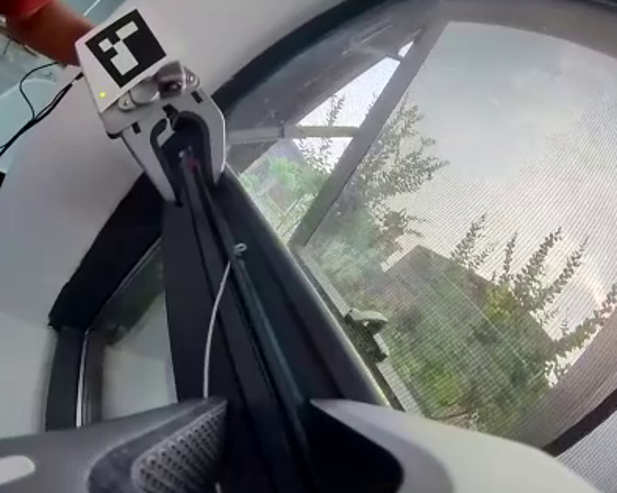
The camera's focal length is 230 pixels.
<question>Depth estimate for the point at 186,319, please. (in meters)</question>
<answer>0.135</answer>
<question>I'm trying to figure out if the point at 191,262 or the point at 110,150 is closer to the camera. Which?</question>
<answer>point at 191,262</answer>
<question>I want to know how far the point at 191,262 is from the point at 400,345. (in meters)</question>
<answer>0.411</answer>
<question>What's the depth to the point at 400,345 (meters)?</question>
<answer>0.425</answer>
